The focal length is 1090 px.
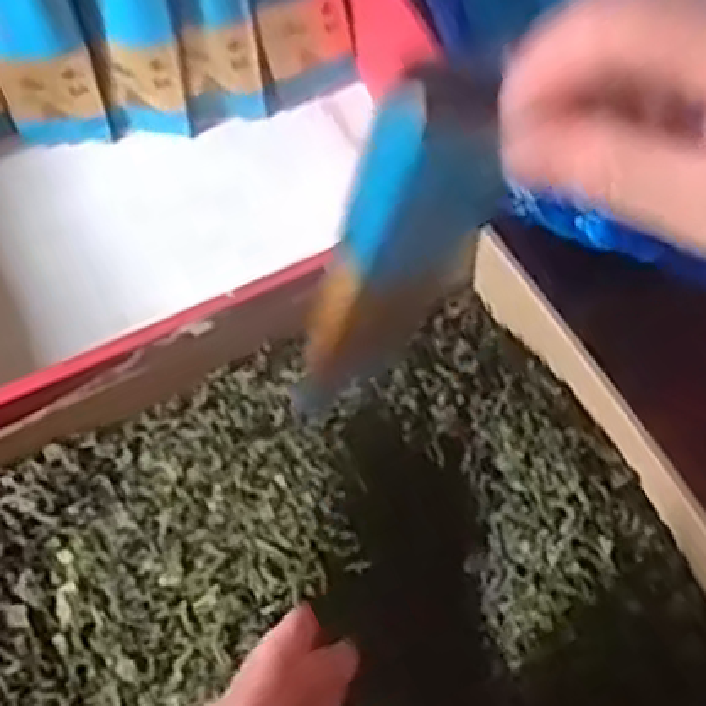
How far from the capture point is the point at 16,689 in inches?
18.64

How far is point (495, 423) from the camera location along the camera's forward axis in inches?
20.53

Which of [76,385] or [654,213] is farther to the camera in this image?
[76,385]

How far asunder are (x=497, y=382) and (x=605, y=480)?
0.07 m

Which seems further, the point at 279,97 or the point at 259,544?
the point at 279,97

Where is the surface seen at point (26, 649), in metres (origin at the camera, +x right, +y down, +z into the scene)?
(-0.141, 0.129, 0.485)

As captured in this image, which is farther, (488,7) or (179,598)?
(488,7)

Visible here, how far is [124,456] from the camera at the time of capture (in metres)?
0.54

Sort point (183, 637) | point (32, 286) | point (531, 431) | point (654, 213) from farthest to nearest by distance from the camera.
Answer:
1. point (32, 286)
2. point (531, 431)
3. point (183, 637)
4. point (654, 213)

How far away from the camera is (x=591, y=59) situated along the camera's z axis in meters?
0.26

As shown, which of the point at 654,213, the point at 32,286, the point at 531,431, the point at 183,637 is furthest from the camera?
the point at 32,286

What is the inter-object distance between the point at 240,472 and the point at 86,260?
22.7 centimetres

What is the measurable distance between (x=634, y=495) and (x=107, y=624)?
248 mm

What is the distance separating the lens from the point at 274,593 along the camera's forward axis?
1.523 ft

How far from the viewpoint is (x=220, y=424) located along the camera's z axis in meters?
0.52

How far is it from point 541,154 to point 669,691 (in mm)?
302

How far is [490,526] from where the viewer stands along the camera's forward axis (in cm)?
51.7

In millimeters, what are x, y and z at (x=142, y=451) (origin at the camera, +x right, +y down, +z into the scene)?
(-100, 48, 532)

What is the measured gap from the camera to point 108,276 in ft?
2.16

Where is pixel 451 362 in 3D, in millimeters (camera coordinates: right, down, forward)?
(49, 5, 540)

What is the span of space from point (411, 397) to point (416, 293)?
185 mm

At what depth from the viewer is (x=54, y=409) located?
526 millimetres

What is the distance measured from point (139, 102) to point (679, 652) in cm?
44.6
